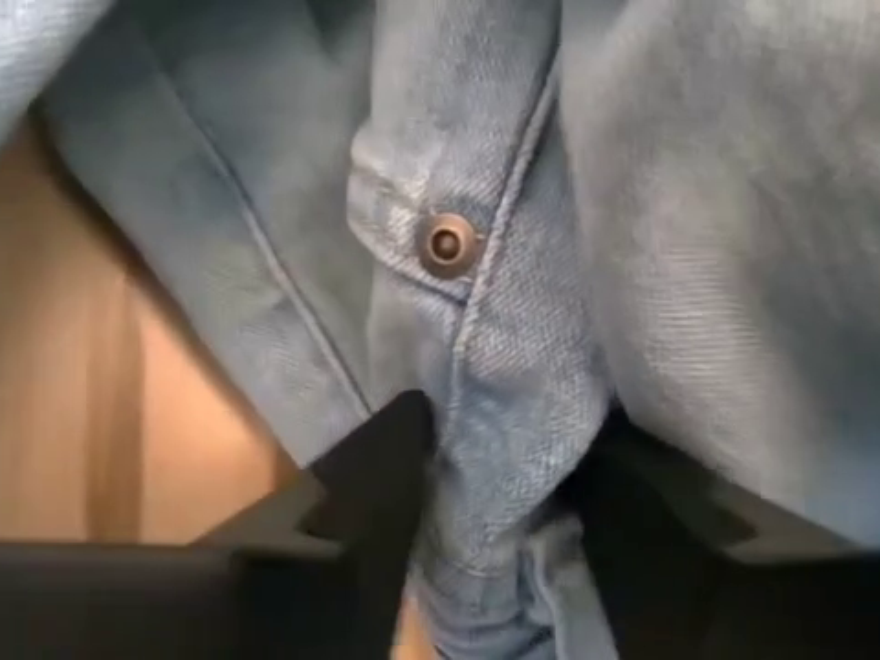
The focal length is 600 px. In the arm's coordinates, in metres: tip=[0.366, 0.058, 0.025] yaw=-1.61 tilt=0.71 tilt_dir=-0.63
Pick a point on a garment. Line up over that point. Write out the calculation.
Garment: pixel (492, 330)
Going straight down, the gripper lands at: (497, 432)
Gap right in the image ≈ -0.015 m
Gap up in the image ≈ 0.012 m
Image right, in the arm's axes = (cos(yaw), sin(yaw)) = (cos(-1.61), sin(-1.61)) = (-0.039, -0.999)
Image up, in the arm's axes = (-sin(yaw), cos(yaw)) = (0.999, -0.039)
Move = gap right × image right + gap up × image up = -0.015 × (-0.039, -0.999) + 0.012 × (0.999, -0.039) = (0.013, 0.015) m
Target = tip + move = (0.366, 0.058) + (0.013, 0.015) = (0.379, 0.073) m
Distance to move = √(0.013² + 0.015²) = 0.01985 m
Lined up already (within 0.02 m)? 0.01985 < 0.02, so yes
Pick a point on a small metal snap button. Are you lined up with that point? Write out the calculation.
Small metal snap button: pixel (448, 242)
Going straight down, the gripper lands at: (497, 432)
Gap right in the image ≈ -0.021 m
Gap up in the image ≈ 0.026 m
Image right, in the arm's axes = (cos(yaw), sin(yaw)) = (cos(-1.61), sin(-1.61)) = (-0.039, -0.999)
Image up, in the arm's axes = (-sin(yaw), cos(yaw)) = (0.999, -0.039)
Move = gap right × image right + gap up × image up = -0.021 × (-0.039, -0.999) + 0.026 × (0.999, -0.039) = (0.027, 0.020) m
Target = tip + move = (0.366, 0.058) + (0.027, 0.020) = (0.393, 0.078) m
Distance to move = √(0.027² + 0.020²) = 0.034 m
Lined up (within 0.02 m)? 0.034 ≥ 0.02, so no
